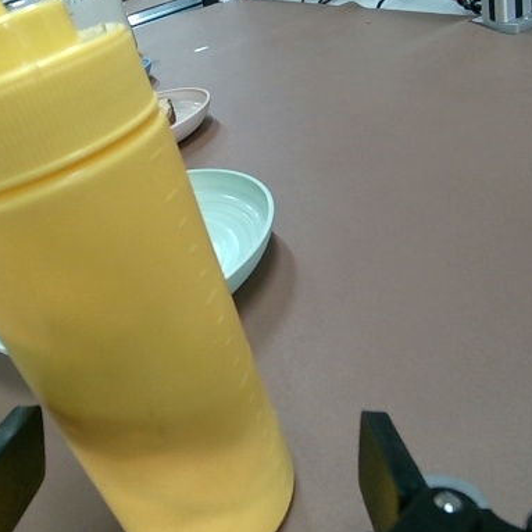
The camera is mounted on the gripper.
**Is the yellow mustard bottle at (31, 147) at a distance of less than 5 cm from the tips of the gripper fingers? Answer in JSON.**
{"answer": false}

